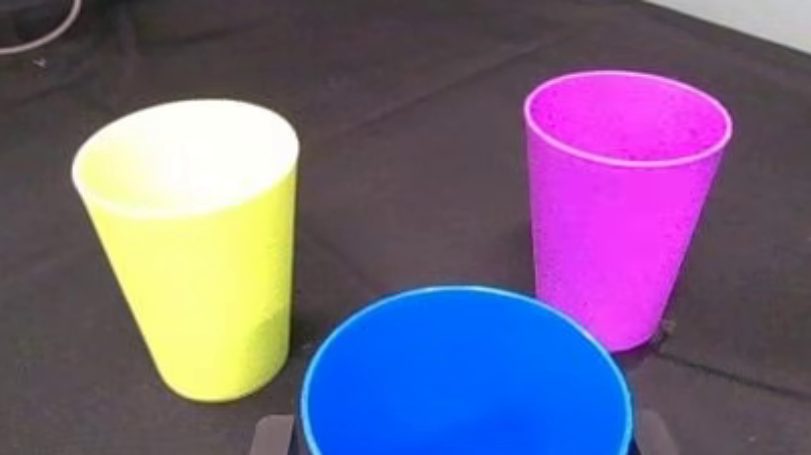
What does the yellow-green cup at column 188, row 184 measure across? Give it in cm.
5.1 cm or so.
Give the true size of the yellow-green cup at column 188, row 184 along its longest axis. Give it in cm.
Roughly 9.4 cm at its longest.
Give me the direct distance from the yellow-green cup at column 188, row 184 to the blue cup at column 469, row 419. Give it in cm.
Approximately 12.4 cm.
